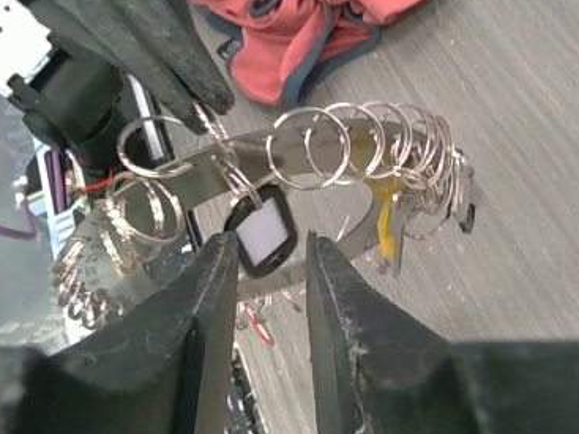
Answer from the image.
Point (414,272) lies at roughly 49.8cm from the camera.
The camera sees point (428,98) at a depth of 56.0cm.
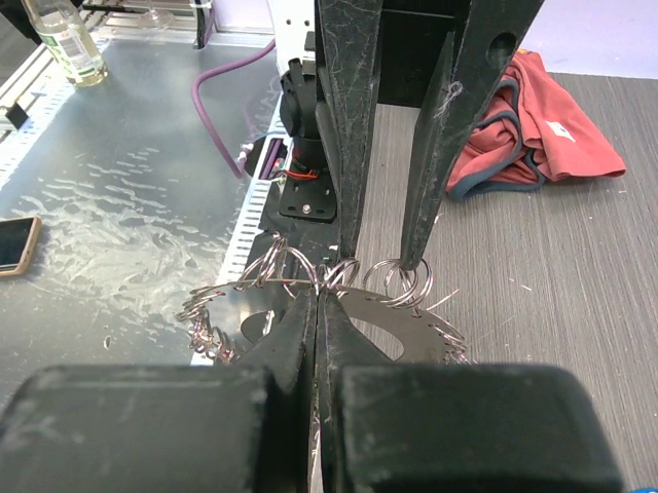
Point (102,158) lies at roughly 55.7cm from the camera.
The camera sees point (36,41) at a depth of 71.7cm.
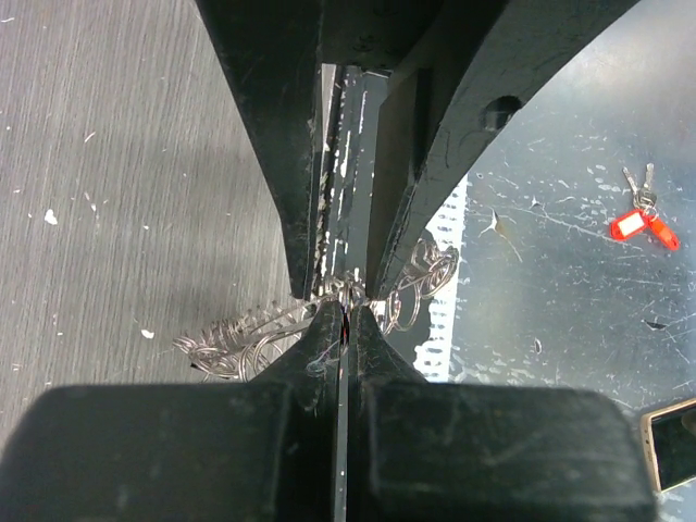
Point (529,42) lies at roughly 7.5cm from the camera.
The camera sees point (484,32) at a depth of 7.4cm.
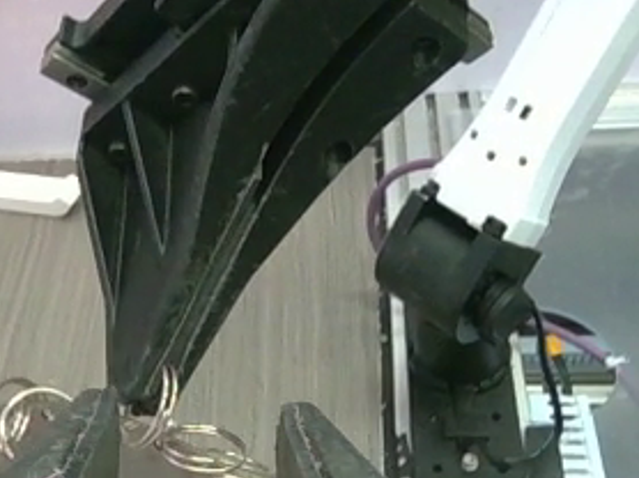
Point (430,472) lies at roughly 57.6cm from the camera.
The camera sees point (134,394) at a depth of 21.7cm.
